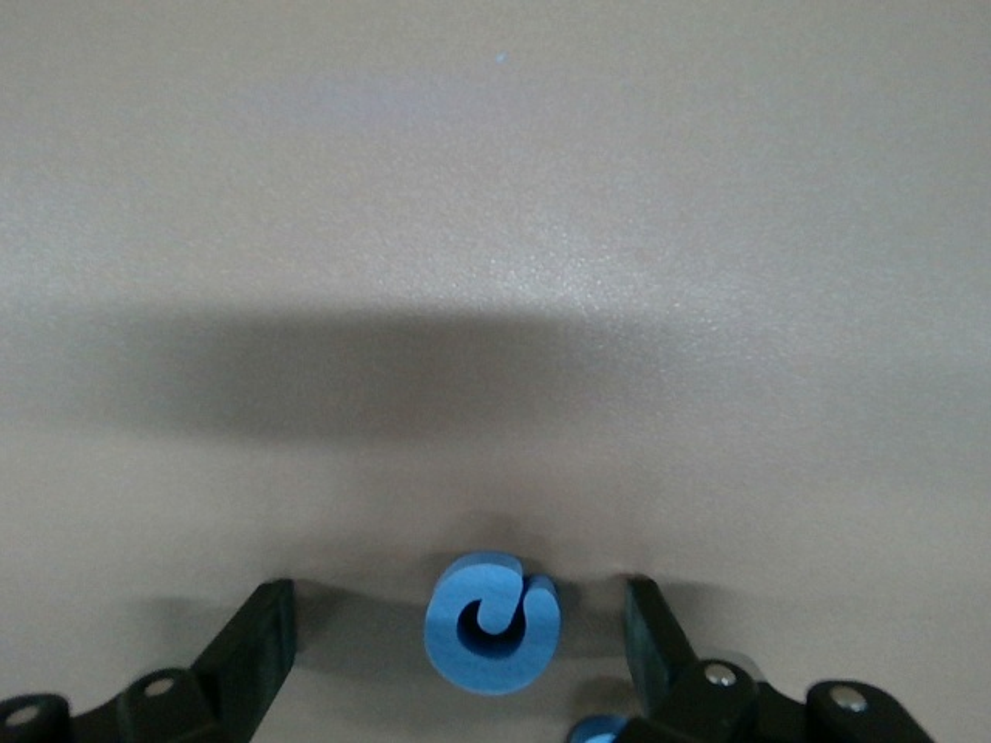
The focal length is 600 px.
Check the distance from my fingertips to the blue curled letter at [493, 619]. About 1.1 in.
